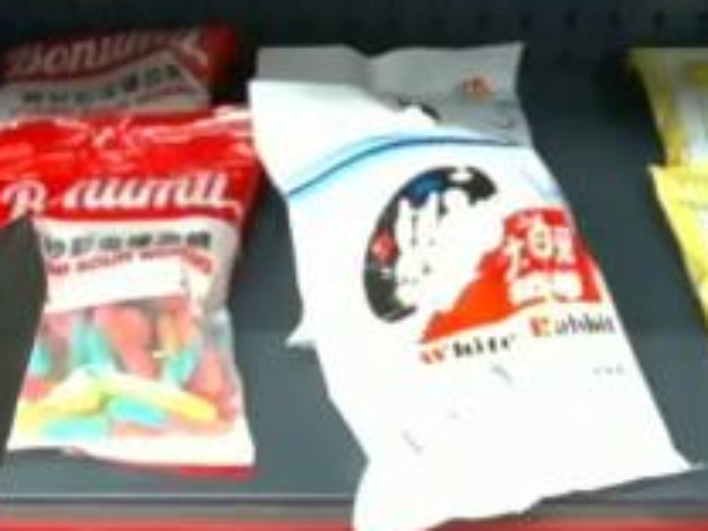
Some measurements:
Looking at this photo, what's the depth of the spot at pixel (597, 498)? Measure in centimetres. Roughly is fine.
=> roughly 39 centimetres
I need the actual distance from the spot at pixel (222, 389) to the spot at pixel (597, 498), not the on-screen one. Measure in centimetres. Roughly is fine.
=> roughly 14 centimetres
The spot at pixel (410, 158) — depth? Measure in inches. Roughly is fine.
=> roughly 17 inches
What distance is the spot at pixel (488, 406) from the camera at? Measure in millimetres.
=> roughly 384 millimetres
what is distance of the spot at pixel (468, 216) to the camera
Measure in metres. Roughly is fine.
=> roughly 0.42 metres
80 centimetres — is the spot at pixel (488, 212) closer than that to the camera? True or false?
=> true
